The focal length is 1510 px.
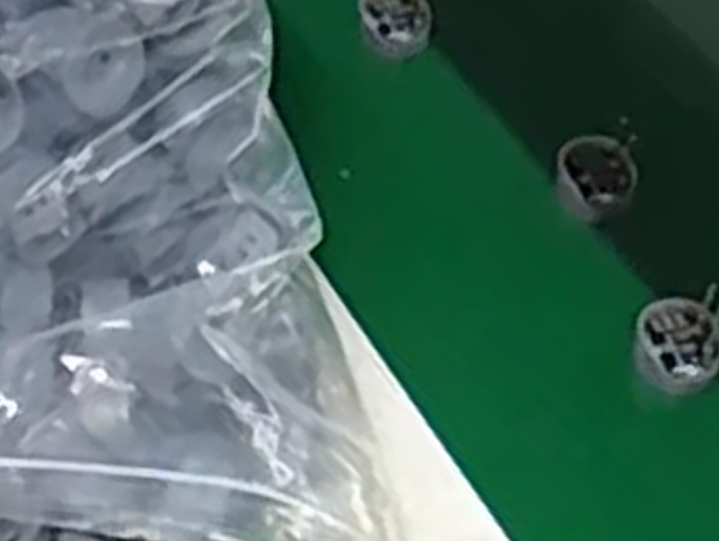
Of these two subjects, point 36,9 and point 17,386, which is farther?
point 36,9

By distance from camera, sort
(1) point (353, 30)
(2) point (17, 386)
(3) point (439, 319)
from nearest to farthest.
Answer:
1. (2) point (17, 386)
2. (3) point (439, 319)
3. (1) point (353, 30)

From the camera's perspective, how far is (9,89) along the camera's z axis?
419mm

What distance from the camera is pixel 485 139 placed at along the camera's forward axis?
0.541 m

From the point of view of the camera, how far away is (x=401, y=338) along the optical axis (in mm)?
518

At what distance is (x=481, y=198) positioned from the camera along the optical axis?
1.747 feet

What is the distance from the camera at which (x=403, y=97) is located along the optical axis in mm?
555

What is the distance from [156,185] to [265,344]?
5.7 centimetres

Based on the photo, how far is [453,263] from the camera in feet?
1.721

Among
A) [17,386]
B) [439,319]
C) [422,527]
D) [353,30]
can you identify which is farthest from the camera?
[353,30]

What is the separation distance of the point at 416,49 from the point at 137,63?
158 millimetres

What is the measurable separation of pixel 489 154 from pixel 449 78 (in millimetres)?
40

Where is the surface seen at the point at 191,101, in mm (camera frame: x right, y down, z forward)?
(-49, -49, 444)

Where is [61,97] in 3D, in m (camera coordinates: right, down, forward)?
(-0.081, -0.047, 0.417)

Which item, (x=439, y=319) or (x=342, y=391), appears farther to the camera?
(x=439, y=319)

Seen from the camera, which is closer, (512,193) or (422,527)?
(422,527)

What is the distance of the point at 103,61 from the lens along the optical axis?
42.7cm

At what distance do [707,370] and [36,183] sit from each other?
20.8 cm

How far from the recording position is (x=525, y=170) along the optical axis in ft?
1.752

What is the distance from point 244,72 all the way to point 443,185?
0.108m

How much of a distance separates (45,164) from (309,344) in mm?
89

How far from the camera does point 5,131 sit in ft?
1.374

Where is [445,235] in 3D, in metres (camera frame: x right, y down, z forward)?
(0.030, -0.012, 0.528)
